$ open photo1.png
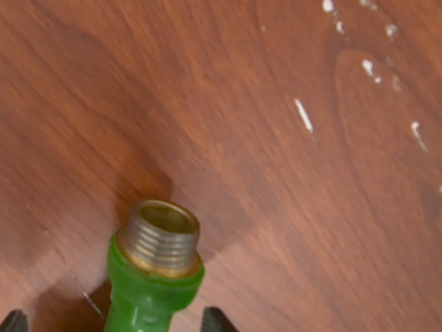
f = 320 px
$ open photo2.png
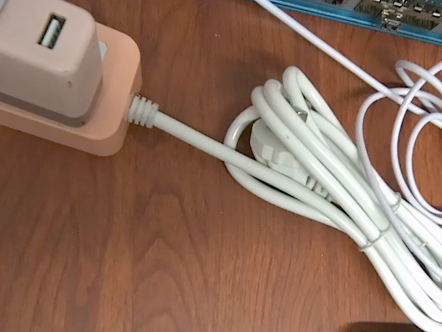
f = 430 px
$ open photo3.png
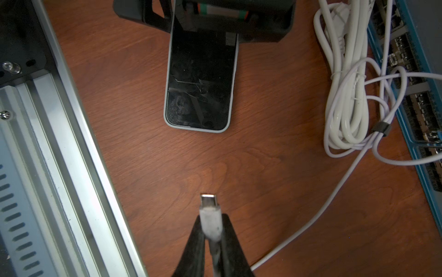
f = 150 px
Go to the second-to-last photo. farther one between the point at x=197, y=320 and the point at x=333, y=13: point at x=333, y=13
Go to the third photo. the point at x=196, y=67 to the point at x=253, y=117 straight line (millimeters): 89
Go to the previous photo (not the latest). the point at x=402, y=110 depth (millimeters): 242
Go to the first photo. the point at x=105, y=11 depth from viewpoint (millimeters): 88
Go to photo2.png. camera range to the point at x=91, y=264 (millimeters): 225
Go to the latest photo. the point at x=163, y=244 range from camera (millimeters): 188
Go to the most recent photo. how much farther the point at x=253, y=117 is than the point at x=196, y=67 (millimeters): 29
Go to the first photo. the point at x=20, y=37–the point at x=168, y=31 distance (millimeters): 45
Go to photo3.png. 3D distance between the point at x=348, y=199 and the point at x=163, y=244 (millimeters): 248
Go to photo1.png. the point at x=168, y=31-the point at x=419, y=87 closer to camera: point at x=168, y=31
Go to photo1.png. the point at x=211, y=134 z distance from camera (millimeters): 107
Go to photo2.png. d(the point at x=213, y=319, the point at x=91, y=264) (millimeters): 66
